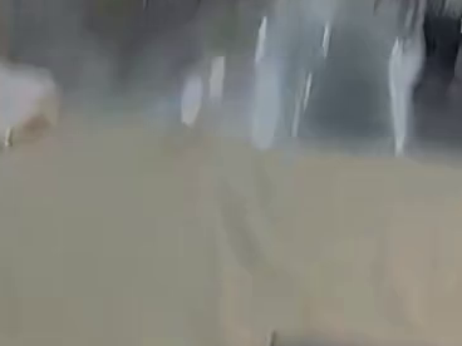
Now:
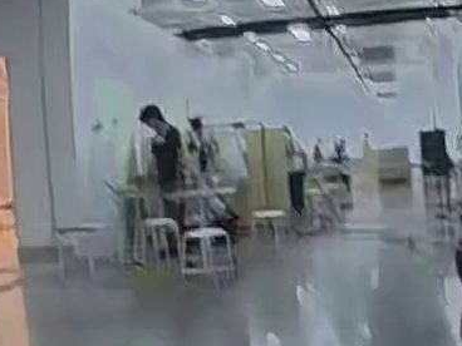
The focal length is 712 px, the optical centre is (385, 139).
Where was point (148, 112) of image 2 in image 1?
out of view
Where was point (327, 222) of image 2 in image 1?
out of view
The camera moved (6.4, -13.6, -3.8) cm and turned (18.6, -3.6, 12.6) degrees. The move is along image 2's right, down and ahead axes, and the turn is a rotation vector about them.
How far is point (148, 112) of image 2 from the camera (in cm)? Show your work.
Same point in image 1: out of view, so can't triangulate
Depth ≈ 737.0 cm
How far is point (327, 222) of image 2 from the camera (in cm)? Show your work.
Same point in image 1: out of view, so can't triangulate
Depth ≈ 763.7 cm
